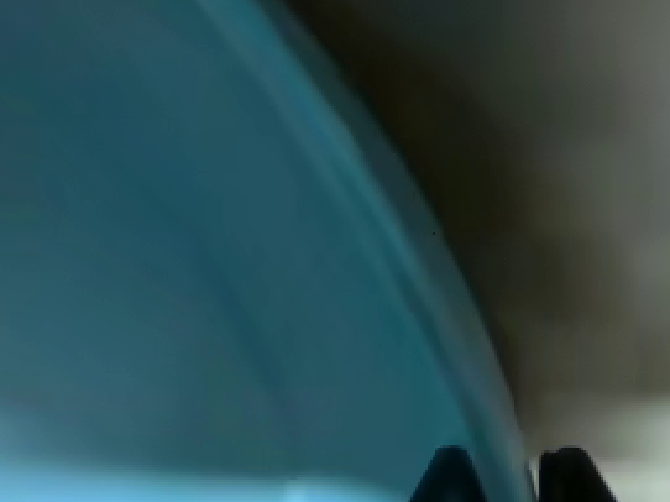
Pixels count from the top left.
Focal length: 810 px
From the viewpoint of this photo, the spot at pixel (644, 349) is 10 centimetres away.
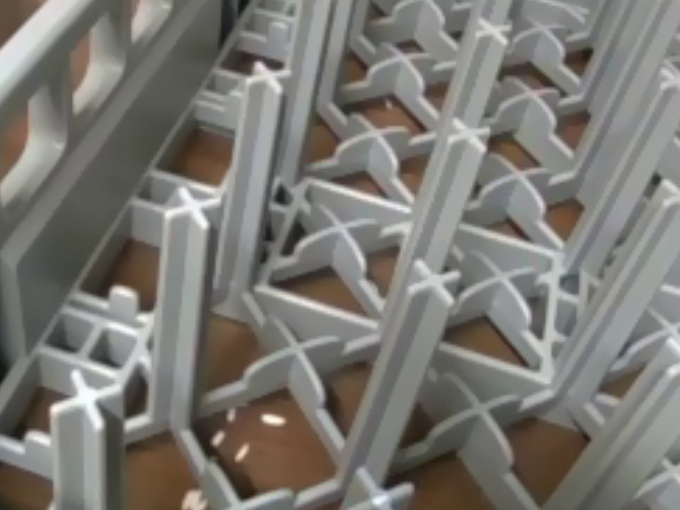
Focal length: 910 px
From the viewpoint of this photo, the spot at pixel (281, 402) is 26 centimetres away.
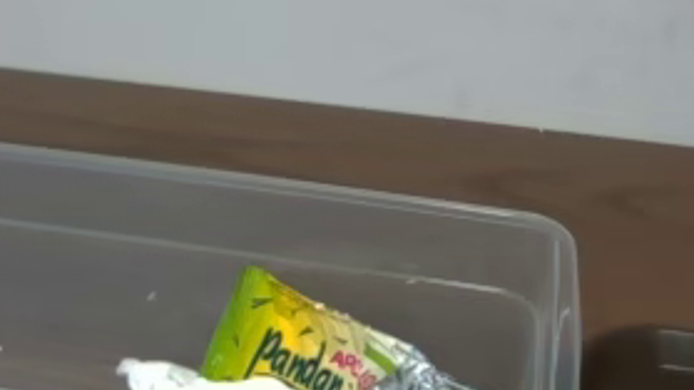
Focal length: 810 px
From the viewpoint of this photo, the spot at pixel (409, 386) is 29 centimetres away.
